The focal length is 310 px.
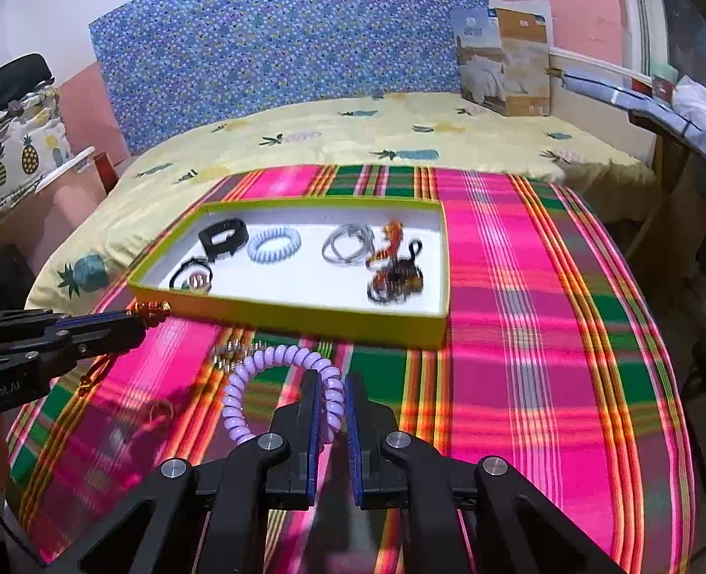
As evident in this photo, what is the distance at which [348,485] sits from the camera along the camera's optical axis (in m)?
0.14

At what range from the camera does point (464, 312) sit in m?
0.23

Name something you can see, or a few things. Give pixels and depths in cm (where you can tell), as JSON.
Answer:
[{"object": "lilac coil bracelet", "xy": [260, 365]}, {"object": "plaid cloth", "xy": [534, 316], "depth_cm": 21.6}, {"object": "thin gold ring", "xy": [160, 410]}, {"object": "tray", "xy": [291, 316], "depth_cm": 21.0}]

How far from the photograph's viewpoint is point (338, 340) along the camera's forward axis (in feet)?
0.71

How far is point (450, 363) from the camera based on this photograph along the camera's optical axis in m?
0.20

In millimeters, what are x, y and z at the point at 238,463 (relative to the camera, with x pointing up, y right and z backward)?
(-43, -27, -64)

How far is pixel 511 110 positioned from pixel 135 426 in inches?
60.51

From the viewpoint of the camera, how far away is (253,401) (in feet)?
0.60

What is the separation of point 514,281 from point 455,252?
0.203ft

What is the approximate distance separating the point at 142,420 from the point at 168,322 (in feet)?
0.32

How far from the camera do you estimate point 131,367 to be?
0.21 meters

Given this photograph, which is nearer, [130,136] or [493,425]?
[493,425]

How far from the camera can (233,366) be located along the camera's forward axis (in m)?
0.20

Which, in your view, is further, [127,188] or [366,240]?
[127,188]

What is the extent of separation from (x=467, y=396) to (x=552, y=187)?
1.205ft

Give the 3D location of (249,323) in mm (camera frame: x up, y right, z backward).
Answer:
(-28, -78, -228)

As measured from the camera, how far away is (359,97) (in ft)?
4.32

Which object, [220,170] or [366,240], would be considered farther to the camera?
[220,170]
